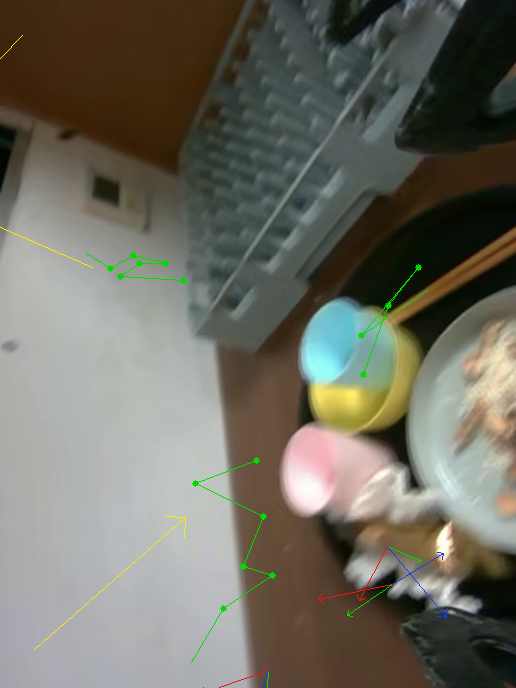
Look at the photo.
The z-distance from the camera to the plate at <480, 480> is 35.9 centimetres.
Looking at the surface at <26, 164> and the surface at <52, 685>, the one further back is the surface at <26, 164>.
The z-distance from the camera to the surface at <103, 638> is 49.7 centimetres.
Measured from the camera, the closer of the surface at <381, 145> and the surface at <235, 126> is the surface at <381, 145>.
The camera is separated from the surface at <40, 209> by 84.2 centimetres.
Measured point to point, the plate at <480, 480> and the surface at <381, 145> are 34.5 centimetres apart.
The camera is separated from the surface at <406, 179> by 53.6 centimetres.
